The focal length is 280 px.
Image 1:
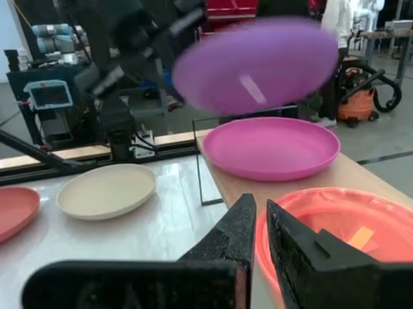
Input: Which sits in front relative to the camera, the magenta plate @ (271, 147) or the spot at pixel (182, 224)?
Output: magenta plate @ (271, 147)
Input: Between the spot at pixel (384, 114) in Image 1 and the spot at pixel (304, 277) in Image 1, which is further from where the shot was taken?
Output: spot at pixel (384, 114) in Image 1
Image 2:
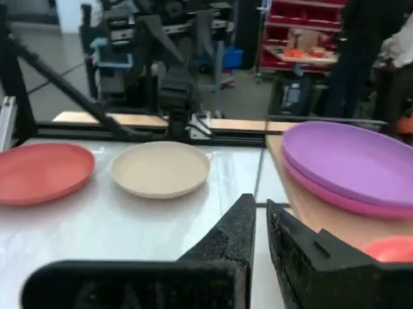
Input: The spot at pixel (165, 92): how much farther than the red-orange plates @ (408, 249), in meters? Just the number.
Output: 0.427
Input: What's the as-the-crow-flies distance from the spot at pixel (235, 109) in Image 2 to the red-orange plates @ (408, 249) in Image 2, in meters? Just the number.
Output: 2.893
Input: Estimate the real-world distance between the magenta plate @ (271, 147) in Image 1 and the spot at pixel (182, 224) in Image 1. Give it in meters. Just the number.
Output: 0.216
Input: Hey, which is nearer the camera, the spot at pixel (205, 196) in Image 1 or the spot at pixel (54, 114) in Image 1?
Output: spot at pixel (205, 196) in Image 1
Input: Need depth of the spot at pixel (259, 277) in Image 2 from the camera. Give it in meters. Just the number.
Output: 0.380
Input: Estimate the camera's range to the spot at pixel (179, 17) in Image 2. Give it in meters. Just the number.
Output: 0.399
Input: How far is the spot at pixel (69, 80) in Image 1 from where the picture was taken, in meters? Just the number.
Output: 2.423
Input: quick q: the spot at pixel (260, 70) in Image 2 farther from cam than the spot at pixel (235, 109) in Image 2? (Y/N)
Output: Y.
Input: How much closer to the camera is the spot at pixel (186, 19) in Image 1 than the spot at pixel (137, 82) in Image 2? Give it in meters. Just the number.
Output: 2.507
